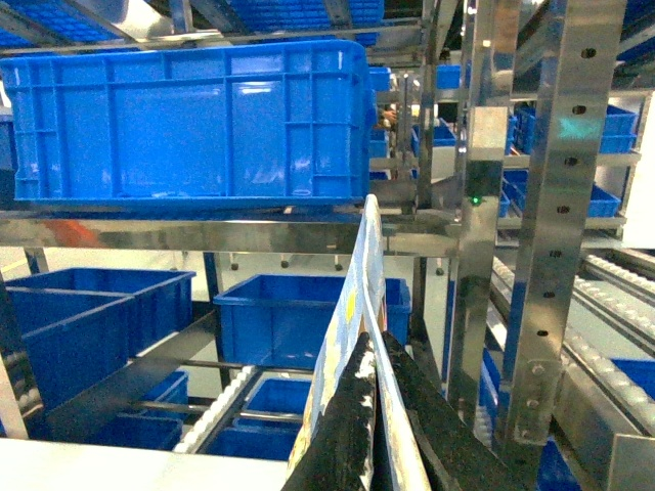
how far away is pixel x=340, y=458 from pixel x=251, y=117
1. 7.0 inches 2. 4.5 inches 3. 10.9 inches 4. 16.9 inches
4. 16.9 inches
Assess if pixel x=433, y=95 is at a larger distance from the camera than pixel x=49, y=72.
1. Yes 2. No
1. Yes
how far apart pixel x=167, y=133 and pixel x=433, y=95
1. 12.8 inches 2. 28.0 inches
2. 28.0 inches
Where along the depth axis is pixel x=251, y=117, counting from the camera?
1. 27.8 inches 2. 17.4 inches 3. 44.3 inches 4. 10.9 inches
2. 17.4 inches
